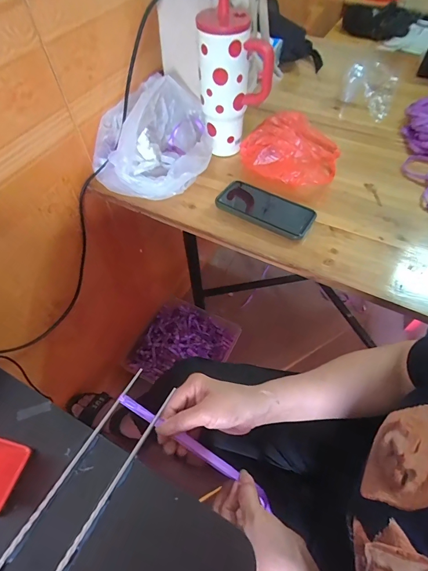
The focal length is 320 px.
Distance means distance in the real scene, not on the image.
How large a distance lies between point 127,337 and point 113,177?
592 mm

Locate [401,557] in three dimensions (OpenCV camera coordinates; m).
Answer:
(0.146, 0.212, 0.247)

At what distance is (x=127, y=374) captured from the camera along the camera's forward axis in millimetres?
1038

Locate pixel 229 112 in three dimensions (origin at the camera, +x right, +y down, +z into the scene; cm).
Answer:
(2.8, -31.1, 58.4)

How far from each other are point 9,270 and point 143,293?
47.2 centimetres

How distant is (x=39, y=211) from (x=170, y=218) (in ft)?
0.749

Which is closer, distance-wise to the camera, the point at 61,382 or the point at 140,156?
the point at 140,156

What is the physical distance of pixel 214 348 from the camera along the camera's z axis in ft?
3.482

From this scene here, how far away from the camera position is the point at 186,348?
3.434 ft

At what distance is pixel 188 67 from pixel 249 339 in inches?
38.52

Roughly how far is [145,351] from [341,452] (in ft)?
2.401

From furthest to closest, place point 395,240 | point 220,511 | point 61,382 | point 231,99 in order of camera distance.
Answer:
point 61,382 → point 231,99 → point 395,240 → point 220,511

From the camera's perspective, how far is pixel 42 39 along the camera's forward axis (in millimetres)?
473

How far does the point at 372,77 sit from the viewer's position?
0.734 meters

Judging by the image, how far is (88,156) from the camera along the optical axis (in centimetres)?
61.5

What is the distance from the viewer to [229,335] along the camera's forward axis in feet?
3.677

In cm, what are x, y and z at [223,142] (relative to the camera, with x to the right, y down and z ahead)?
(1.9, -27.7, 63.1)

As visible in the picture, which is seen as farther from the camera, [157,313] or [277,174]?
[157,313]

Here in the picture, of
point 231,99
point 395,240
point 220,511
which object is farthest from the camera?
point 231,99

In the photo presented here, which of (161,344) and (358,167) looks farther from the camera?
(161,344)

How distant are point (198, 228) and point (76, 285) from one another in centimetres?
34.6

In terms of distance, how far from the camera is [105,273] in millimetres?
890

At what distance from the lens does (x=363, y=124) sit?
0.707m
